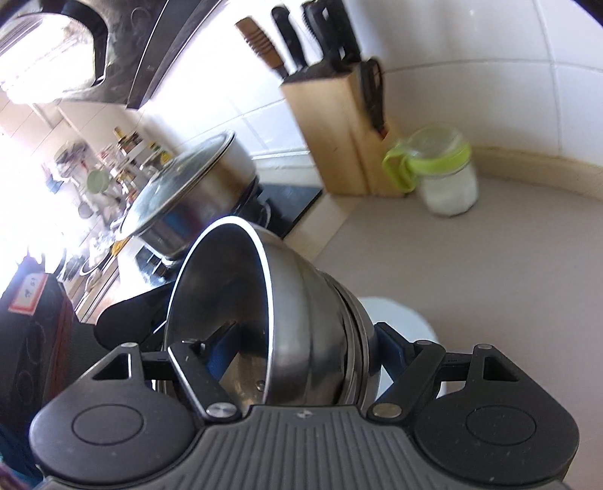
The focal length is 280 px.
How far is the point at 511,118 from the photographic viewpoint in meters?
0.244

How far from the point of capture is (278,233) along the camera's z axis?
1.616 ft

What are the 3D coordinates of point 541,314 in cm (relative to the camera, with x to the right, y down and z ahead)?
(21.9, 4.9, 18.8)

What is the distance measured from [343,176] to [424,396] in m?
0.403

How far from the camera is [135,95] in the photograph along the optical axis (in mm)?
688

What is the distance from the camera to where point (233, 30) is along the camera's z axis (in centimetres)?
38.6

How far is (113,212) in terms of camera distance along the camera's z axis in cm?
145.5

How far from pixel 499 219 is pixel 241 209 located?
0.381m

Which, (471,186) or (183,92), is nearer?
(471,186)

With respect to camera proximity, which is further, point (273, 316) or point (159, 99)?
point (159, 99)

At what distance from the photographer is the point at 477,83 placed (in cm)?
24.1

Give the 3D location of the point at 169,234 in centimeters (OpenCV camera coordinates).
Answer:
(-21.3, -4.3, 41.1)

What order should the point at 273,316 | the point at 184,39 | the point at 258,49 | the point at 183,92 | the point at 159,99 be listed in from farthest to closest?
the point at 159,99 > the point at 183,92 > the point at 184,39 > the point at 258,49 > the point at 273,316

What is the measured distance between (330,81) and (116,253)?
1.405 metres

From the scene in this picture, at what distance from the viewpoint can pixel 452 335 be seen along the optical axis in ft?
0.760

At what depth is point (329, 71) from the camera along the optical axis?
0.914ft

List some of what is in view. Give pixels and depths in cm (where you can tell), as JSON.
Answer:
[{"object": "steel bowls", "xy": [294, 309]}, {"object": "beige counter", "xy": [508, 264], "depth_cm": 23.8}, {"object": "lidded steel pot", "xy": [196, 196], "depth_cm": 38.8}]

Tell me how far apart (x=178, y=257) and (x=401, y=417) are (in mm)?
471
